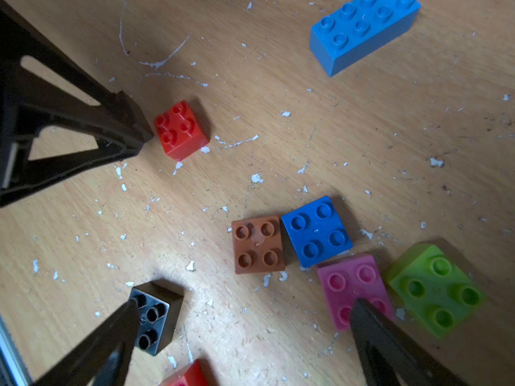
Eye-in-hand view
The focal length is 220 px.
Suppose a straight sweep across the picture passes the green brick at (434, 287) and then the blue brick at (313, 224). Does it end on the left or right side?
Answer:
Left
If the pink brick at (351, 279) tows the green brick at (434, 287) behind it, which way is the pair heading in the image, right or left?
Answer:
Left
